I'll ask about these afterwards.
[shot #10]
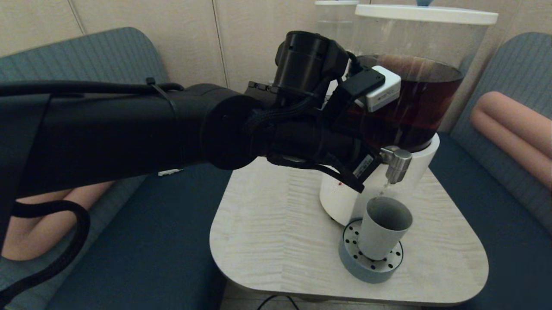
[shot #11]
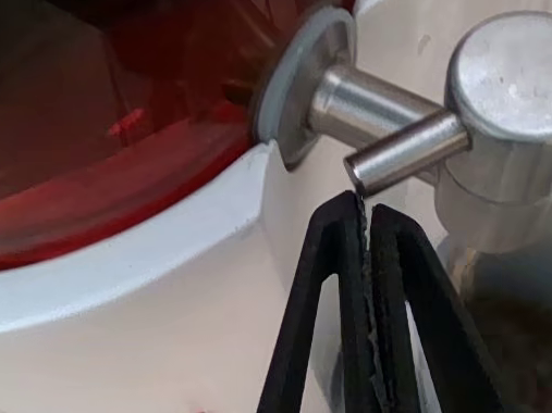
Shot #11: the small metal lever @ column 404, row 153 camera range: 11.3 cm
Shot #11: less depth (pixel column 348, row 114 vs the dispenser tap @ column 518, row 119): the dispenser tap @ column 518, row 119
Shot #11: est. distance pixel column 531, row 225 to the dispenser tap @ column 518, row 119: 3.4 cm
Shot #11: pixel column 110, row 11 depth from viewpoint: 11.2 cm
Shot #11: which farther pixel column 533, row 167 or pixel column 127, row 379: pixel column 127, row 379
